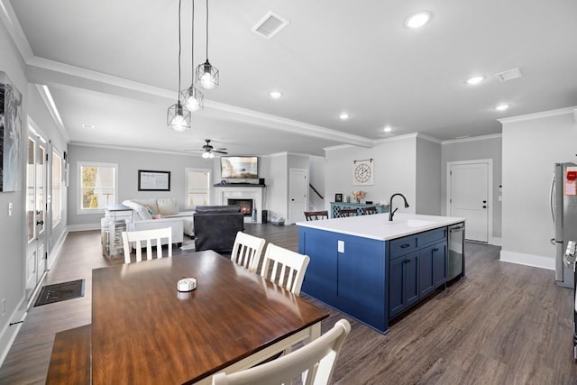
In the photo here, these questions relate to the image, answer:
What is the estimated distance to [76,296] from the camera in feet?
9.89

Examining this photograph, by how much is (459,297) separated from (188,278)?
307 cm

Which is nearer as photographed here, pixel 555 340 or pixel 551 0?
pixel 551 0

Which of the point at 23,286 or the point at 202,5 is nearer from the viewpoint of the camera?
the point at 202,5

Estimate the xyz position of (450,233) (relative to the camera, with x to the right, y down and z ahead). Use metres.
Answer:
(2.03, 0.52, 3.23)

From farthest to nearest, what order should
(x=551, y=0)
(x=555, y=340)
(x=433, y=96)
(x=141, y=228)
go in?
(x=141, y=228), (x=433, y=96), (x=555, y=340), (x=551, y=0)

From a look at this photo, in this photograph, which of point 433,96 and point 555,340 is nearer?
point 555,340

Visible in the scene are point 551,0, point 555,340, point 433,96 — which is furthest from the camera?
point 433,96

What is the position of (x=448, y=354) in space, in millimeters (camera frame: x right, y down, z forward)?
(1249, 1267, 2008)

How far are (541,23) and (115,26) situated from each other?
3.35 meters

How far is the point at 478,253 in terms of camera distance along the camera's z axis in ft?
16.5

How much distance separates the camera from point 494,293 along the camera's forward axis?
3146mm

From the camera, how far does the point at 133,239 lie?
2127mm

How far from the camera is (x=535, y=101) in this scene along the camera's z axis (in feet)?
12.1

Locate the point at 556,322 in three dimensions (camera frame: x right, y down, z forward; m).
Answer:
(2.57, 1.25, 2.47)

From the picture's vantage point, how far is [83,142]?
23.3 feet

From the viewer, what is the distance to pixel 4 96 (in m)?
1.84

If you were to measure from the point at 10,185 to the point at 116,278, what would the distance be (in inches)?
52.3

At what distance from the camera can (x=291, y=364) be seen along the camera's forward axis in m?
0.61

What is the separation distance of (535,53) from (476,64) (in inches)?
18.2

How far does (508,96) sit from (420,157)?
239 centimetres

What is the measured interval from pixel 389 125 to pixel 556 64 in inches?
102

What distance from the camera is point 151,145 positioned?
24.9 ft
